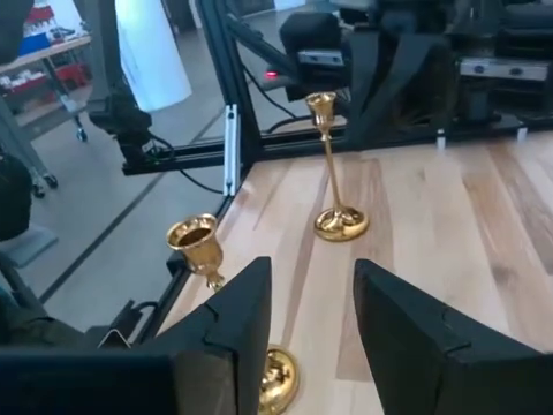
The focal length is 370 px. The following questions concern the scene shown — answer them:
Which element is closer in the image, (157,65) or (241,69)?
(241,69)

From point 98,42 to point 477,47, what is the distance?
577mm

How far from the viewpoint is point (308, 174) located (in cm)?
57.3

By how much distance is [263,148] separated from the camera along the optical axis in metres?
0.654

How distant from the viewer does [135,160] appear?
711mm

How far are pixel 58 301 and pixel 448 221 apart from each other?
188.8 centimetres

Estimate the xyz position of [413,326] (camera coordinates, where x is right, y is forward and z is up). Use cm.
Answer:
(2.5, 6.8, -2.2)

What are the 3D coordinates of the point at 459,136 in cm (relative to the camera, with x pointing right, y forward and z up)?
(26.5, 54.2, 10.3)

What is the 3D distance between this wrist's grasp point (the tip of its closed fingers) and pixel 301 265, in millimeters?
299

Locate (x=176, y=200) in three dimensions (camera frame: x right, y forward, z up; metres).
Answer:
(-0.632, 2.379, 0.047)

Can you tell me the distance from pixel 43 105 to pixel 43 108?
3.3 cm

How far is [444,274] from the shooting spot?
0.348 m

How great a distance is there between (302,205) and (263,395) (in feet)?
0.883

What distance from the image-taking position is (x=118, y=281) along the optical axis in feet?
5.901

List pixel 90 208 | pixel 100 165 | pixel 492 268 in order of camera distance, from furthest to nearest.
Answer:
pixel 100 165 → pixel 90 208 → pixel 492 268

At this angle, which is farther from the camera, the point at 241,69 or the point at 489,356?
the point at 241,69

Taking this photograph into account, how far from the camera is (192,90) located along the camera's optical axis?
4.220 metres

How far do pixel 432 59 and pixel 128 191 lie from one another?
267.1 centimetres

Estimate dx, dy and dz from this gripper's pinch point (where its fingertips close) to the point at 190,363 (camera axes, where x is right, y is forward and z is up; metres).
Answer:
(-0.020, -0.068, 0.002)

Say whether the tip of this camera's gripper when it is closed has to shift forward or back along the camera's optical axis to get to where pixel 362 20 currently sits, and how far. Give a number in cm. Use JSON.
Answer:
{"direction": "forward", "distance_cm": 14.4}

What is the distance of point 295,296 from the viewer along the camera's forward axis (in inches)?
14.54

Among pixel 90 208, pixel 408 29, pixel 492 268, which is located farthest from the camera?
pixel 90 208

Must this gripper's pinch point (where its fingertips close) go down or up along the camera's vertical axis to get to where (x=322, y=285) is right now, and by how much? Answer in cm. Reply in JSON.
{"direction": "down", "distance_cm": 5.9}

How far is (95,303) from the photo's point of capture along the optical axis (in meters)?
1.697

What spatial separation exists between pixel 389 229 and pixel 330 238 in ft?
0.221

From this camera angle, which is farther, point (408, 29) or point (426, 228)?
point (426, 228)

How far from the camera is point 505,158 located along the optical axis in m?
0.486
